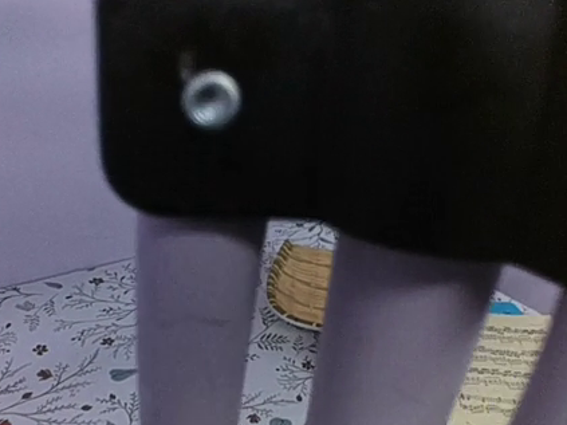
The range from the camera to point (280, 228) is 775 millimetres.
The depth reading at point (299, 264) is 614 millimetres.
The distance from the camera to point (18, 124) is 455 millimetres.
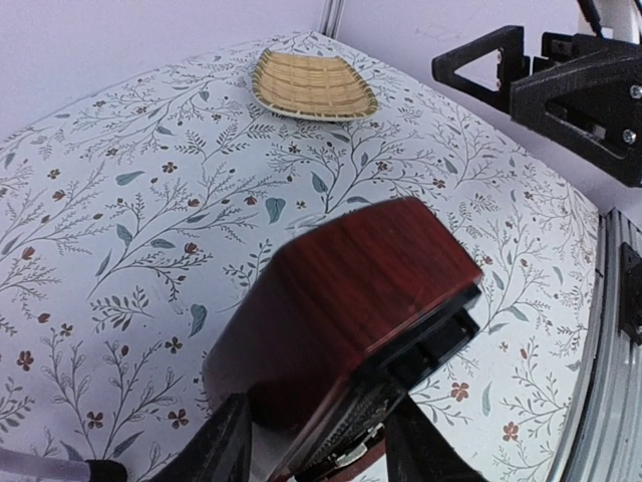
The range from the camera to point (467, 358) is 262 millimetres.
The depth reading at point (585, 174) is 511 millimetres.
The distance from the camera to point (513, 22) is 460 millimetres.
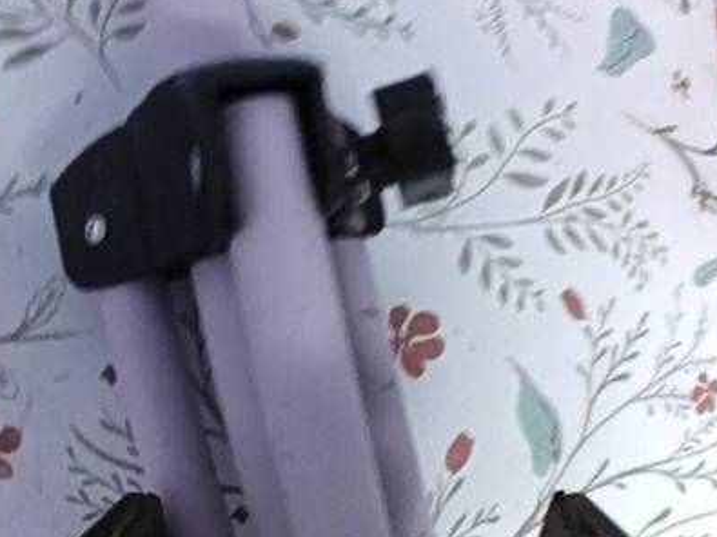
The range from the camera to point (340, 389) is 78 millimetres.
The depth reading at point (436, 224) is 144 millimetres.
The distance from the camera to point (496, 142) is 153 millimetres.
